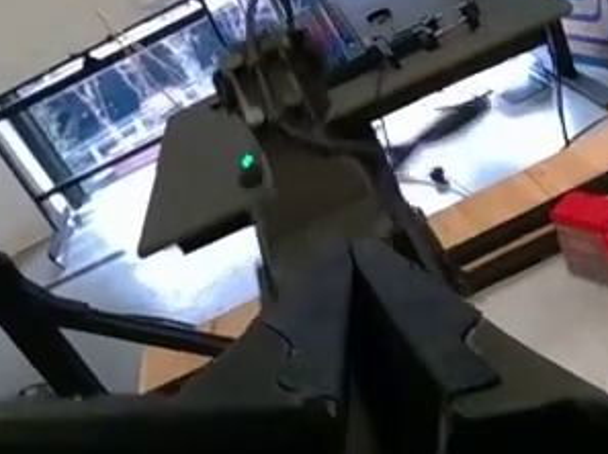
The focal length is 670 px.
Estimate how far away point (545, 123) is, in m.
2.59
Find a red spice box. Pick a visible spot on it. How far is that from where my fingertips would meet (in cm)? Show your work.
Where the fingertips would meet: pixel (354, 260), depth ≈ 10.9 cm
Red spice box: pixel (586, 215), depth ≈ 67.3 cm
Forward = object depth - fingertip depth = 67.3 - 10.9 = 56.4 cm
Right of the fingertips ≈ 29.1 cm
Down from the fingertips ≈ 5.1 cm
Total distance = √(forward² + right² + down²) = √(56.4² + 29.1² + 5.1²) = 63.7 cm
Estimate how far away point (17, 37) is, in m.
3.39
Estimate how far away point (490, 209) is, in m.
0.88
